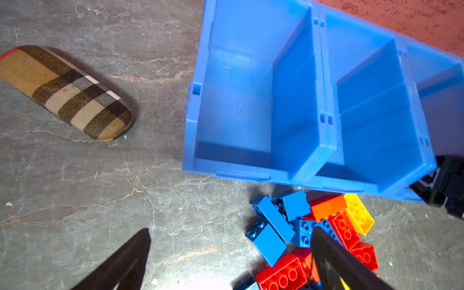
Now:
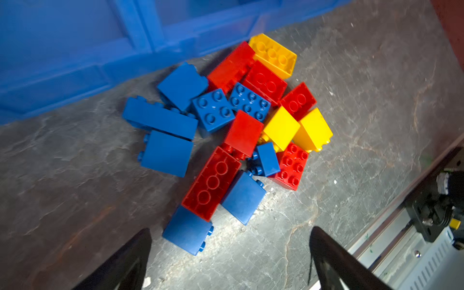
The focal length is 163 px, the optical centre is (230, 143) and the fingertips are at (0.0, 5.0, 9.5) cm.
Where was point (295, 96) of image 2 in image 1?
[362, 252]
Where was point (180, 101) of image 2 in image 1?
[290, 214]
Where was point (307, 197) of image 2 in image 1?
out of view
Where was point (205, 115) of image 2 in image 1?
[303, 236]
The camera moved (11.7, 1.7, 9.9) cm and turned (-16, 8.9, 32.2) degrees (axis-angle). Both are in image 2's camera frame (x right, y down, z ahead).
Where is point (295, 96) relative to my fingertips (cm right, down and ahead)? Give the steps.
Match in image 1: (362, 252)
Lens distortion: small
Without the rotation = (362, 252) rotated by (16, -8.9, -32.2) degrees = (337, 127)
Disparity in x = 337 - 295 = 42 px
Pixels from centre = 337 - 230 = 107 px
Depth = (focal length * move right - pixels from centre * move ahead) / disparity = (163 * 11.7 - 107 * 9.9) / 42 = (1907.1 - 1059.3) / 42 = 847.8 / 42 = 20.2 cm
Right of the camera: about 8.1 cm
Down from the camera: about -5.4 cm
From the fingertips = (right, down, depth) - fingertips = (8.1, -5.4, 20.2) - (0.0, 5.0, 9.5) = (8.1, -10.4, 10.7) cm
Would the fingertips close on that exact spot? no
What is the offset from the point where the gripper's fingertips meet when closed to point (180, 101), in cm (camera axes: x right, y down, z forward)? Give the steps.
Match in image 1: (290, 214)
Lens distortion: small
Without the rotation = (290, 214) rotated by (16, -8.9, -32.2) degrees = (275, 133)
Disparity in x = 275 - 180 = 95 px
Pixels from centre = 275 - 230 = 45 px
Depth = (focal length * move right - pixels from centre * move ahead) / disparity = (163 * 11.7 - 45 * 9.9) / 95 = (1907.1 - 445.5) / 95 = 1461.6 / 95 = 15.4 cm
Right of the camera: about -4.7 cm
Down from the camera: about -3.7 cm
From the fingertips = (right, down, depth) - fingertips = (-4.7, -3.7, 15.4) - (0.0, 5.0, 9.5) = (-4.7, -8.7, 5.9) cm
Would the fingertips close on that exact spot? no
